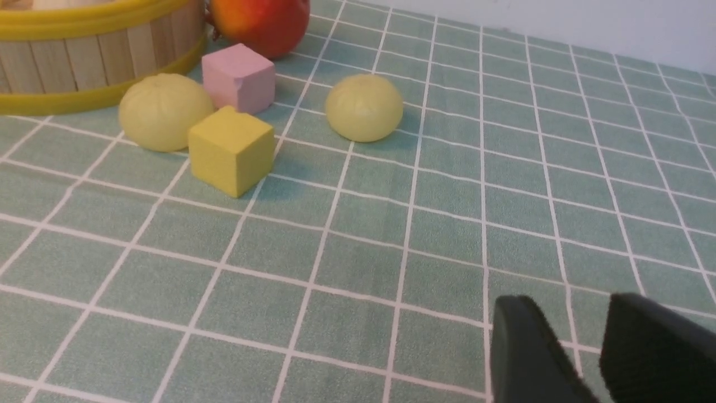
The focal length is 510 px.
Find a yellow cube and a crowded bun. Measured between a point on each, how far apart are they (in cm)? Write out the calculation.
Yellow cube: at (230, 149), depth ≈ 28.6 cm
Crowded bun: at (160, 111), depth ≈ 31.1 cm
Offset in the image plane ≈ 5.5 cm
Depth offset = 31.1 - 28.6 = 2.5 cm
Distance = √(offset in the image plane² + depth offset²) = √(5.5² + 2.5²) = 6.0 cm
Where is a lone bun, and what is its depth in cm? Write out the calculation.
Position in the image: (363, 108)
Edges: (324, 108), (403, 108)
Size in pixels = 403 - 324 = 79 px
Physical size ≈ 5.6 cm
Distance from the camera = focal length × physical size / size in pixels = 510 × 5.6 / 79 = 36.2 cm
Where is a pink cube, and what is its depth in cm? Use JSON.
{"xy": [240, 76], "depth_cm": 34.2}
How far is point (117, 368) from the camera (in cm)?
22.5
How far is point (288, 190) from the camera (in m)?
0.321
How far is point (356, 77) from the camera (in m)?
0.358
